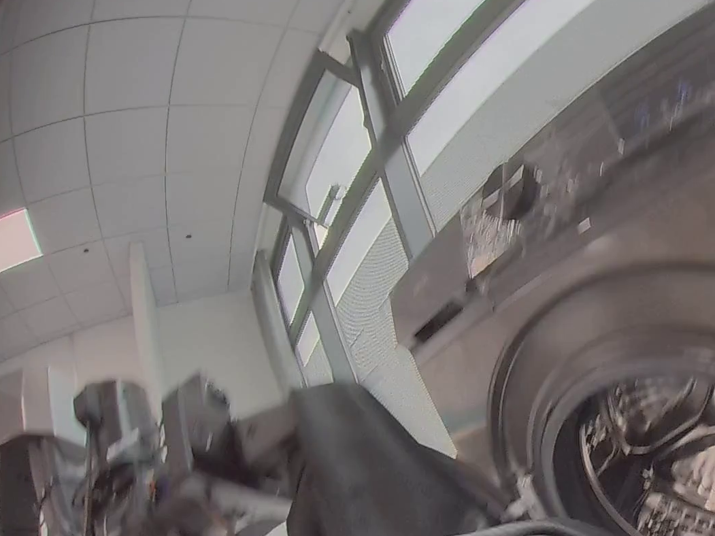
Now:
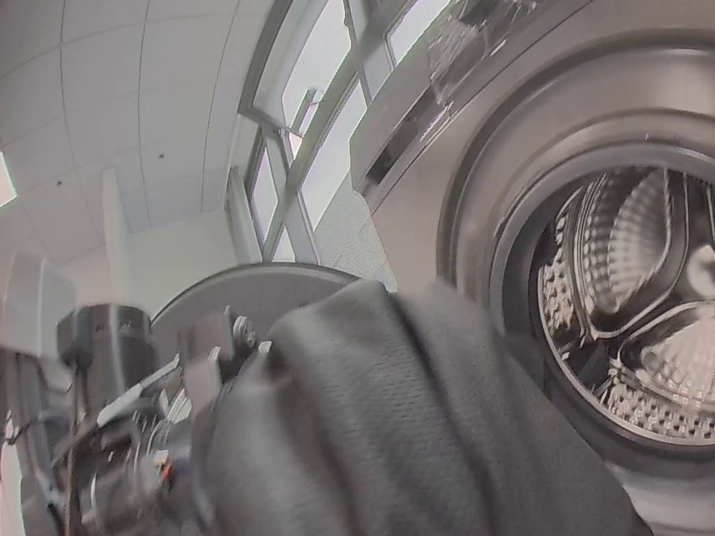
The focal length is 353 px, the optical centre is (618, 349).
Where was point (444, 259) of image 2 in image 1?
[494, 427]
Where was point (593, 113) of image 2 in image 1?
[629, 324]
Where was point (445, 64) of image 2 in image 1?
[485, 260]
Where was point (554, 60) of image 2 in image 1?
[589, 274]
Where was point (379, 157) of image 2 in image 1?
[425, 325]
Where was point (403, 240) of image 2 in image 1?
[451, 401]
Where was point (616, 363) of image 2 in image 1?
[649, 474]
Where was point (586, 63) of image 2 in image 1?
[619, 279]
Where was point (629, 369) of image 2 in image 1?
[662, 480]
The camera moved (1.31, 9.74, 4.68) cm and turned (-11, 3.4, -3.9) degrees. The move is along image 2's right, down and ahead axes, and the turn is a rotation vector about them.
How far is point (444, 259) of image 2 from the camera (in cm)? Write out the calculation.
Same point in image 1: (494, 427)
Lens distortion: too large to triangulate
Estimated depth ≈ 34.8 cm
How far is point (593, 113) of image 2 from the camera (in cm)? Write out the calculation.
Same point in image 1: (629, 324)
Lens distortion: too large to triangulate
Estimated depth ≈ 22.7 cm
